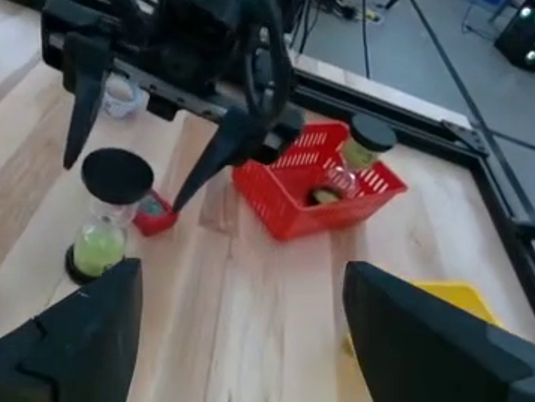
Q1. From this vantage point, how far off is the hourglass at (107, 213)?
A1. 33.1 centimetres

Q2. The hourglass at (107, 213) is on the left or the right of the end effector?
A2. left

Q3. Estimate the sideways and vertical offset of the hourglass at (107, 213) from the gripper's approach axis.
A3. left: 7.3 centimetres, down: 7.0 centimetres

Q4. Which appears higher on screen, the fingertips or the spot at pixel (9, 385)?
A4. the fingertips

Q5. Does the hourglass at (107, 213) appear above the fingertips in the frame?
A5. yes

